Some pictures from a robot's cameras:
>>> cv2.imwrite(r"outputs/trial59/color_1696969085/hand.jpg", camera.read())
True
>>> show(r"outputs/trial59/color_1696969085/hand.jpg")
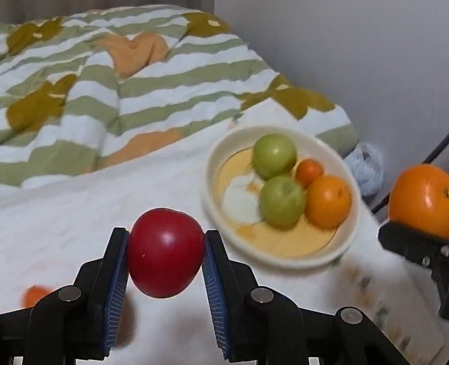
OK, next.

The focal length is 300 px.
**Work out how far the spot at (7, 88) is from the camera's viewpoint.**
0.641 metres.

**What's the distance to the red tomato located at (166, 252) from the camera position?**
0.102 metres.

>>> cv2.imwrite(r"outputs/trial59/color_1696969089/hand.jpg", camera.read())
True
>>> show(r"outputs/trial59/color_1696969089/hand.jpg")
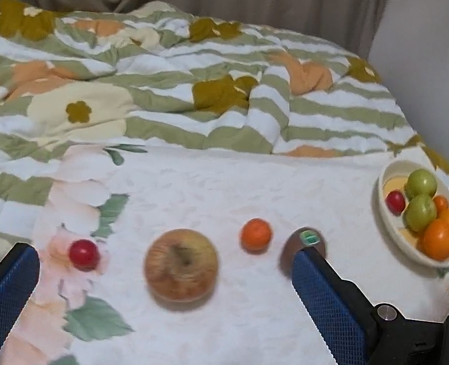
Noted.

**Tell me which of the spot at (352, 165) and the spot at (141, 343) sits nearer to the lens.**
The spot at (141, 343).

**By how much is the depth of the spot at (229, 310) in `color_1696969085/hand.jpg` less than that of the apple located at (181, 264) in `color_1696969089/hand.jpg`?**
0.182 metres.

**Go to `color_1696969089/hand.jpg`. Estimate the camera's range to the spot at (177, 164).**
0.408 metres.

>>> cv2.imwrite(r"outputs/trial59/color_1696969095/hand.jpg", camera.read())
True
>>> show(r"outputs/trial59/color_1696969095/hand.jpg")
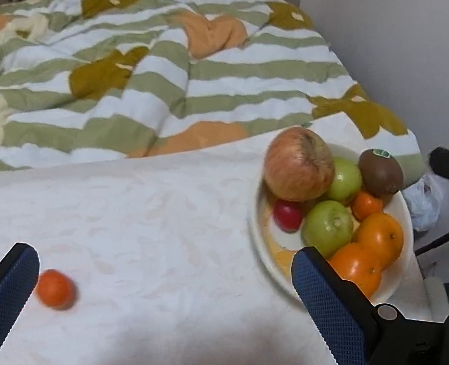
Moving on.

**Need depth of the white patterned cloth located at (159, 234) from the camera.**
0.292 metres.

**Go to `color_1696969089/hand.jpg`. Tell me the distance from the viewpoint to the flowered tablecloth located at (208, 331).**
0.277 metres.

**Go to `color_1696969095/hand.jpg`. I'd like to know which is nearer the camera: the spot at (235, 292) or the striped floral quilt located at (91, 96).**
The spot at (235, 292).

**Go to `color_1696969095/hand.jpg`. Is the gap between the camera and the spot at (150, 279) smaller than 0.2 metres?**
No.

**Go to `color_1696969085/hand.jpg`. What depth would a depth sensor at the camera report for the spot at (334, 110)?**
0.656 metres.

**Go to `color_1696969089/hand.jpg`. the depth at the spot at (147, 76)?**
0.823 metres.

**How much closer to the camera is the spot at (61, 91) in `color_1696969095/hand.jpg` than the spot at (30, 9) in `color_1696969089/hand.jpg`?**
0.179 metres.

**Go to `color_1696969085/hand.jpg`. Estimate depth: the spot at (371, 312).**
0.296 metres.

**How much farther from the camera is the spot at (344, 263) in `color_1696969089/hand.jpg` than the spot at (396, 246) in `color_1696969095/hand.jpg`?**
0.086 metres.

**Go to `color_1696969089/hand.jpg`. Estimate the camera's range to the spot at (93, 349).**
0.240 metres.

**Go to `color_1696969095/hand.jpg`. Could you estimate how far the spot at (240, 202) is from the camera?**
0.327 metres.

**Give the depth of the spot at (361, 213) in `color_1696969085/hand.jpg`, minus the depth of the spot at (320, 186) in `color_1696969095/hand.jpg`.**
0.074 metres.

